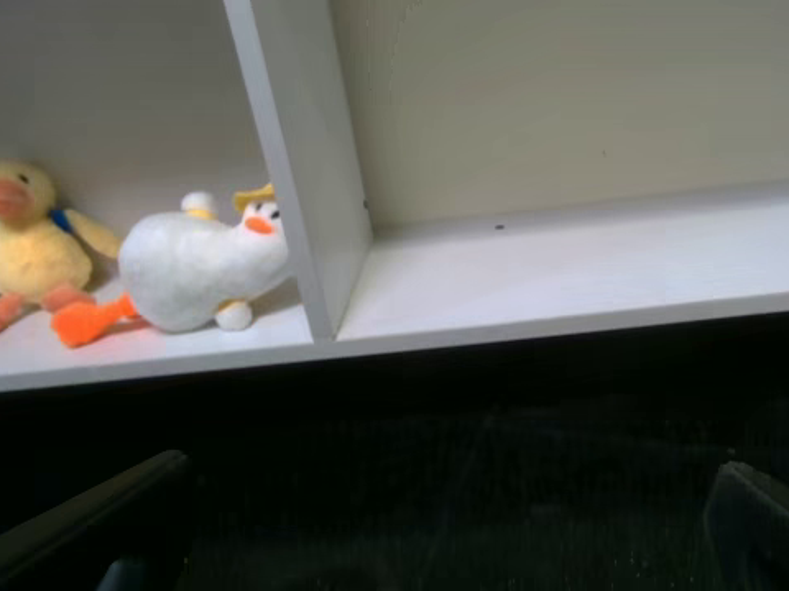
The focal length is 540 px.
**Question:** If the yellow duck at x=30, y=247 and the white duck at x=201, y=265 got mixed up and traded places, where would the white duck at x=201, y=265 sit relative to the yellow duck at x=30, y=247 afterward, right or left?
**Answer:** Left

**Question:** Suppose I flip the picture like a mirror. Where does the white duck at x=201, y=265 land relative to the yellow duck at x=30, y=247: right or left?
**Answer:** Left

